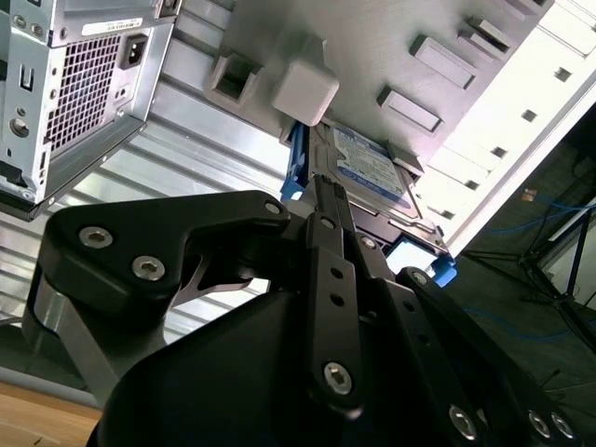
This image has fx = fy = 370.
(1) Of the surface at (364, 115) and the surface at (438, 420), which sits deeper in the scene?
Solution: The surface at (364, 115).
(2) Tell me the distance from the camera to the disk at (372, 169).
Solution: About 0.273 m.
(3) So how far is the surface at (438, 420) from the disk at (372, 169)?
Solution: About 0.224 m.
